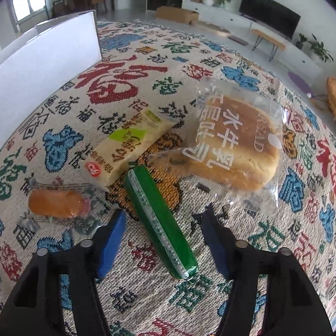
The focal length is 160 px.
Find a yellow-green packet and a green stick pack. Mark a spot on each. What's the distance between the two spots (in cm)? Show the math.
Yellow-green packet: pixel (129, 147), depth ≈ 13.0 cm
Green stick pack: pixel (157, 217), depth ≈ 10.4 cm
Gap in the image plane ≈ 5.6 cm
Depth gap = 13.0 − 10.4 = 2.6 cm
Straight-line distance = √(gap in the image plane² + depth gap²) = √(5.6² + 2.6²) = 6.2 cm
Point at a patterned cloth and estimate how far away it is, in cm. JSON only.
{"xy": [203, 254], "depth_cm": 11.5}
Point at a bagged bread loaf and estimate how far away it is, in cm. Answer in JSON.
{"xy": [240, 145], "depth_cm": 9.9}
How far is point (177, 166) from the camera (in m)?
0.144
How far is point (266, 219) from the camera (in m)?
0.127
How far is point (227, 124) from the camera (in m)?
0.103
